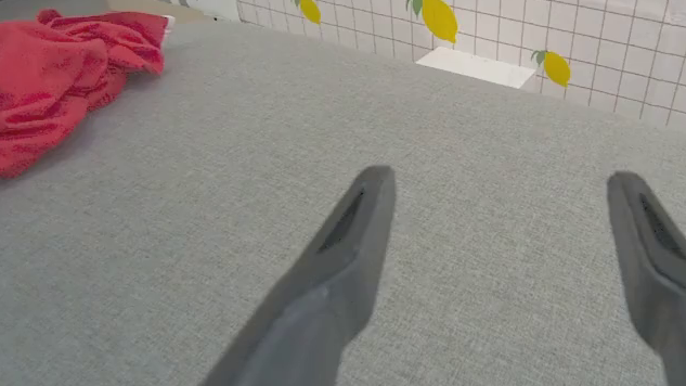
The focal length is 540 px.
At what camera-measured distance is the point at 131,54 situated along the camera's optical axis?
484mm

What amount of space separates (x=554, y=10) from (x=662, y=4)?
18.3 cm

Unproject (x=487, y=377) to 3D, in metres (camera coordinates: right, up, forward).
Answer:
(0.064, -0.083, 0.240)

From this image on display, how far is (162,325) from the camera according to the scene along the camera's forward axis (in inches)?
11.70

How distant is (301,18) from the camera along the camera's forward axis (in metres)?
1.250

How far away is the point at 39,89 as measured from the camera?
1.331ft

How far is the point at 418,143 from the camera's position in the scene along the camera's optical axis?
38.9 centimetres

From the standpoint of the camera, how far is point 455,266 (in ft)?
0.954

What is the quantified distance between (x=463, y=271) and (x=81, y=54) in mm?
324

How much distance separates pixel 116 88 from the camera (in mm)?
484

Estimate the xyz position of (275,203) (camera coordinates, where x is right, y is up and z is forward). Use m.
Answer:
(-0.038, -0.006, 0.353)

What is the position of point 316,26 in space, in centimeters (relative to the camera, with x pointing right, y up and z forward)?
(-5.6, 37.5, 123.3)

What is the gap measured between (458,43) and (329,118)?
67.4 centimetres

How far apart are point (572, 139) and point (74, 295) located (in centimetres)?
32.5

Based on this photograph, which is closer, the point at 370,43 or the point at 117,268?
the point at 117,268

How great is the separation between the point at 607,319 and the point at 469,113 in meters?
0.218

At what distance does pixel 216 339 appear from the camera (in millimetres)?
284

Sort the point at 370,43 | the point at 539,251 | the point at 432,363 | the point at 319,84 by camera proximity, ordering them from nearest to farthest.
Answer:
the point at 432,363 → the point at 539,251 → the point at 319,84 → the point at 370,43

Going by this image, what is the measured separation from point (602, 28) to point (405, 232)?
701mm

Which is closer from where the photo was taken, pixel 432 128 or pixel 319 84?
pixel 432 128

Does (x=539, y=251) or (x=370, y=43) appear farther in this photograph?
(x=370, y=43)

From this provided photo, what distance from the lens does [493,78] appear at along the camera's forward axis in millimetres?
919

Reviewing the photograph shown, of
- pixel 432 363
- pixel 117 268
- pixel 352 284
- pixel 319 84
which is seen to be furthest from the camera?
pixel 319 84
